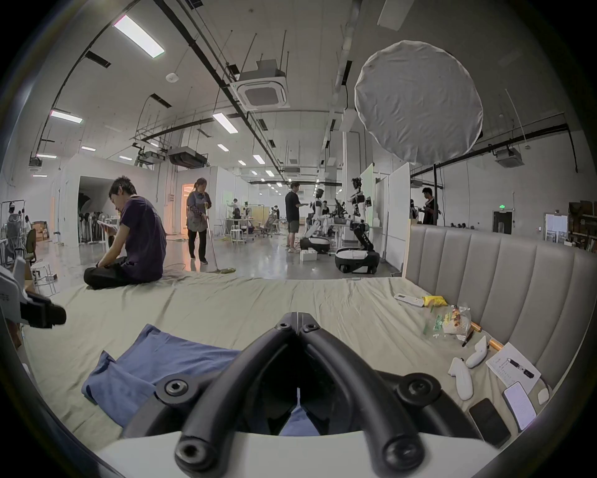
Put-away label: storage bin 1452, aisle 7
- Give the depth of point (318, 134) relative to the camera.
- 6.43 meters
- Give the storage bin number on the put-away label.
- Bin 1452
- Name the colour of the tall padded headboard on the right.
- The padded headboard is grey.
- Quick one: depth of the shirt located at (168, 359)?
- 0.30 meters
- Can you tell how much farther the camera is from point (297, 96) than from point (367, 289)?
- 3.73 meters
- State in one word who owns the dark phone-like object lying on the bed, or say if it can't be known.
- Unknown
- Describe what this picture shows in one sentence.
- A gripper reaches over a bed with a piece of cloth and various small items on it, while people and robots are visible in a large indoor workspace behind.
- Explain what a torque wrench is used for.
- A torque wrench is used to tighten a bolt or nut to a specific torque.
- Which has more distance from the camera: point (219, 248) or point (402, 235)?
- point (219, 248)
